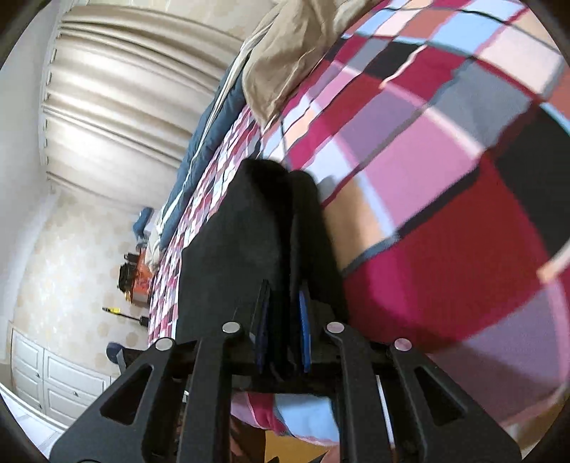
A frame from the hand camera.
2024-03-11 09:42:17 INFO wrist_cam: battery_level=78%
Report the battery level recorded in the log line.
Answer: The battery level recorded is 78%.
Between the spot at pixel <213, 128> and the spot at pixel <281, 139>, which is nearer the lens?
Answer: spot at pixel <281, 139>
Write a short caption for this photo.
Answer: A dark gripper reaches over a colourful patchwork cloth, with a beige fabric item at its edge.
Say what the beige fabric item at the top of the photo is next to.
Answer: It is next to the patchwork fabric with pink, red and navy patches.
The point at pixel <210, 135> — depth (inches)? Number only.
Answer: 33.5
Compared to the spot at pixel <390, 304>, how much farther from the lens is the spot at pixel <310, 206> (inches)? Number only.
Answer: 2.4
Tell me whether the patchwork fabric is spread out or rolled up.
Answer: Spread out
